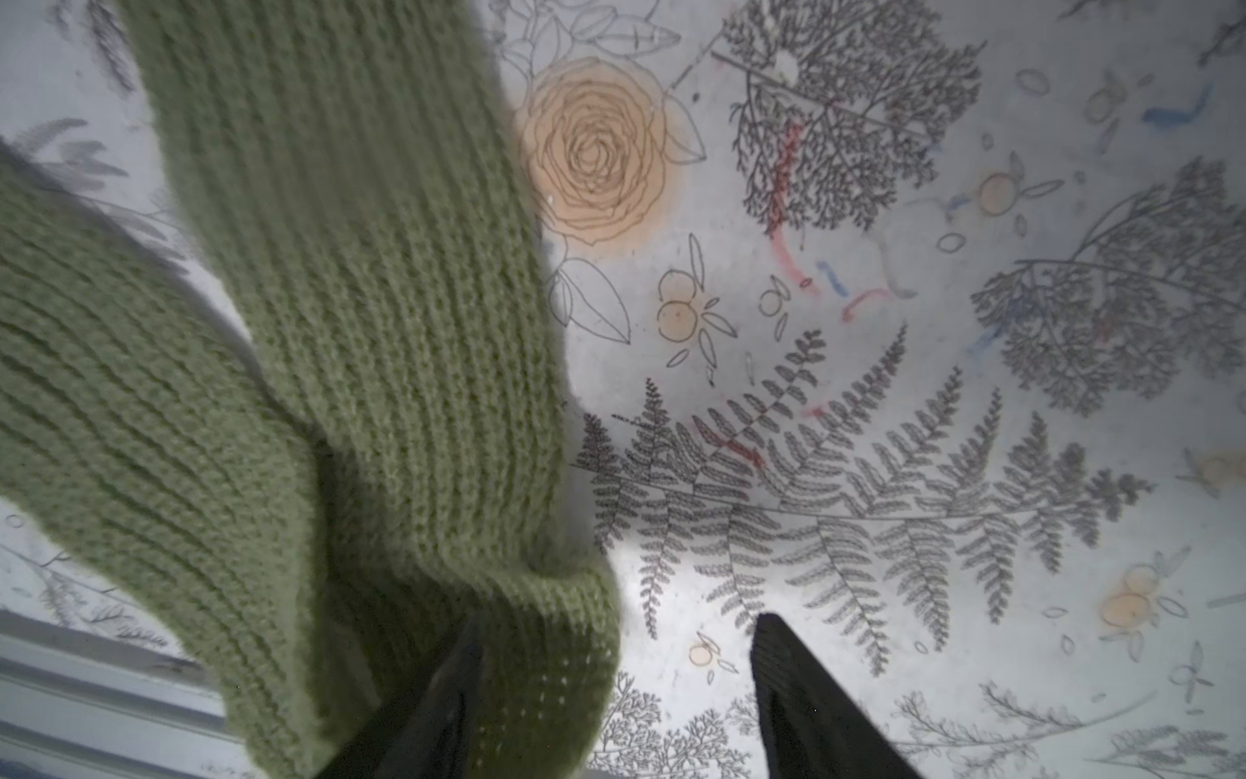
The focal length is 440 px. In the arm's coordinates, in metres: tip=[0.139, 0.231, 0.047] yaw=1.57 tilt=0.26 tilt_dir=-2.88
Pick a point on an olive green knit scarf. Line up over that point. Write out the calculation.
Olive green knit scarf: at (348, 493)
Going straight down, the gripper lands at: (629, 539)
Error right in the image ≈ -0.079 m
Error up in the image ≈ 0.017 m
Image right, in the arm's axes = (cos(yaw), sin(yaw)) = (cos(1.57), sin(1.57)) = (0.001, 1.000)
Image up, in the arm's axes = (-sin(yaw), cos(yaw)) = (-1.000, 0.001)
Move = error right × image right + error up × image up = -0.079 × (0.001, 1.000) + 0.017 × (-1.000, 0.001) = (-0.017, -0.079) m
New position = tip + move = (0.139, 0.231) + (-0.017, -0.079) = (0.122, 0.152) m
Length of the move = √((-0.017)² + (-0.079)²) = 0.081 m
Already lined up (within 0.02 m)? 0.081 ≥ 0.02, so no
